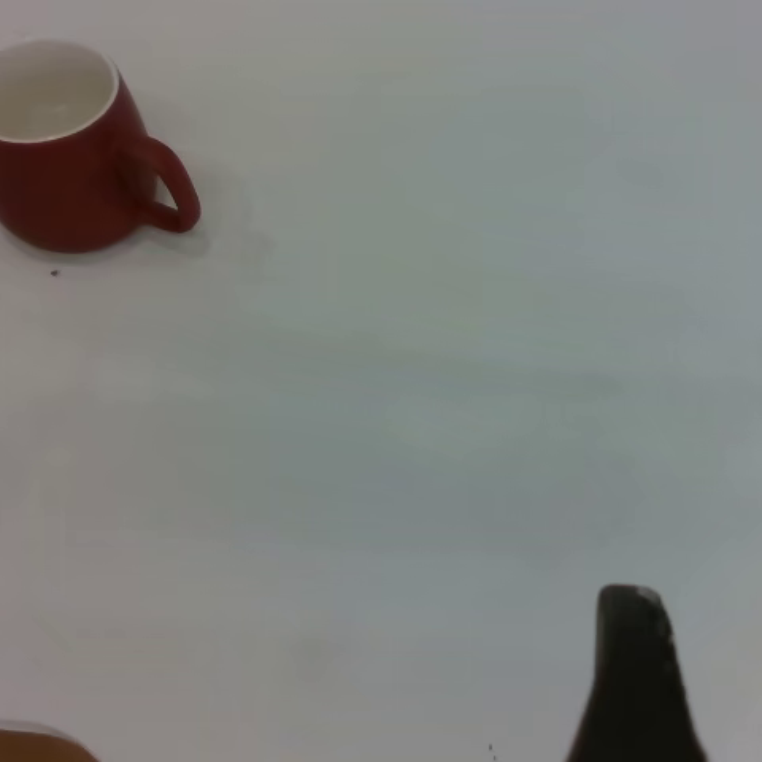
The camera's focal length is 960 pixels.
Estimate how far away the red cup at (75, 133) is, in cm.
48.7
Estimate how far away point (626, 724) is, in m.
0.09
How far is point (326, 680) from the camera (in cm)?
43.9
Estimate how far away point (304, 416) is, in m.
0.50
